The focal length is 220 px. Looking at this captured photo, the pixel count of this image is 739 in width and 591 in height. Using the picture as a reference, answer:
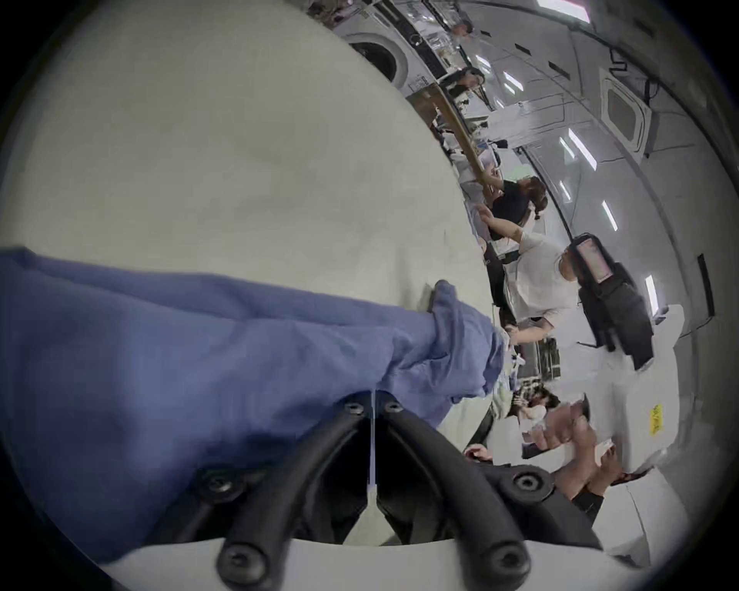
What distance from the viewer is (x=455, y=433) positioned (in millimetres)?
257

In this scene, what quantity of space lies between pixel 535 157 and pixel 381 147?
10.113m

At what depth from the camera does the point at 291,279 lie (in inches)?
4.35

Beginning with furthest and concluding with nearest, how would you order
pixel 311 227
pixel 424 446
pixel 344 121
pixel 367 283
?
pixel 344 121
pixel 367 283
pixel 311 227
pixel 424 446

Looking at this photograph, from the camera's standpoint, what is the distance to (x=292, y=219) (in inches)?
4.61

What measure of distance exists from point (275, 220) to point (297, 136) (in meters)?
0.081

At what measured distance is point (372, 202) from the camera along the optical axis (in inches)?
7.61

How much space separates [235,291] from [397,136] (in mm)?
392

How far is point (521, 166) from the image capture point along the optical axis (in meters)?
3.819

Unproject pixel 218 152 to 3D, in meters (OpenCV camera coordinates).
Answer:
(-0.079, -0.075, 0.081)

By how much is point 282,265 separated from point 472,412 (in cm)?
38.5

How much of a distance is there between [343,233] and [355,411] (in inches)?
4.55

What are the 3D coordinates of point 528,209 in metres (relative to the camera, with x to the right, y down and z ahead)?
(1.162, -0.640, 1.253)

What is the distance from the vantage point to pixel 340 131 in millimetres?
178

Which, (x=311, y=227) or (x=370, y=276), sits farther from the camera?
(x=370, y=276)

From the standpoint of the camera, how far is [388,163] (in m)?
0.251

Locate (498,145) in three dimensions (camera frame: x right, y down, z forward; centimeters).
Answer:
(241.3, -283.1, 301.3)

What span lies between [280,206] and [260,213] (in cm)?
1.5

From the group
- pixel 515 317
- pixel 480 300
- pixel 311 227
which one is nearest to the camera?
pixel 311 227

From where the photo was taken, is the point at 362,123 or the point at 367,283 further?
the point at 362,123

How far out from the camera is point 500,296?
3.755 feet

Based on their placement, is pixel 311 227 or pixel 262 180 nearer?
pixel 262 180

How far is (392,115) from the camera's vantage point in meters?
0.363
